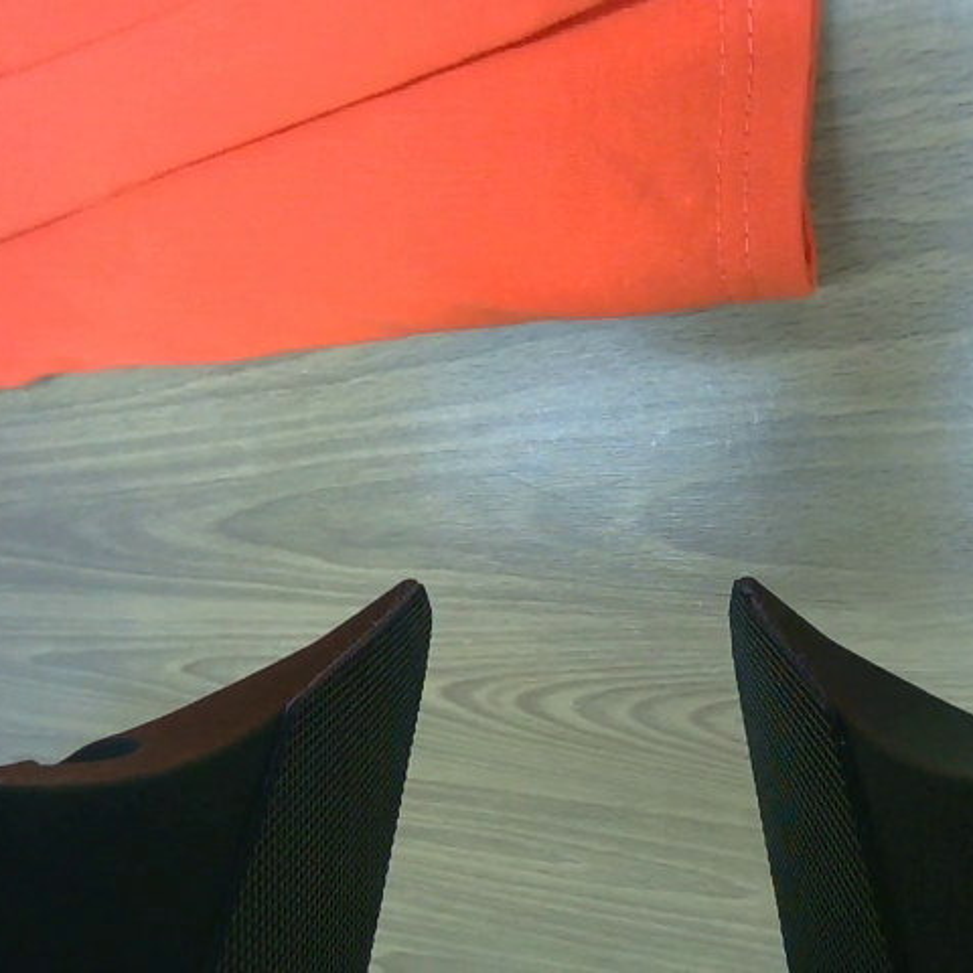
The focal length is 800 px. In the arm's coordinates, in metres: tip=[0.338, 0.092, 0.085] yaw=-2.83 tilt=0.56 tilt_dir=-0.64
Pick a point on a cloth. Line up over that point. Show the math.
Cloth: pixel (199, 181)
Spot straight below the gripper: (677, 457)
Gap right in the picture ≈ -0.133 m
Gap up in the picture ≈ 0.069 m
Picture right, in the arm's axes = (cos(yaw), sin(yaw)) = (cos(-2.83), sin(-2.83)) = (-0.952, -0.307)
Picture up, in the arm's axes = (-sin(yaw), cos(yaw)) = (0.307, -0.952)
Move = gap right * picture right + gap up * picture up = -0.133 * (-0.952, -0.307) + 0.069 * (0.307, -0.952) = (0.148, -0.025) m
New position = tip + move = (0.338, 0.092) + (0.148, -0.025) = (0.486, 0.067) m
Length of the move = sqrt(0.148^2 + (-0.025)^2) = 0.150 m
Lined up before moving (within 0.02 m)? 0.150 >= 0.02, so no
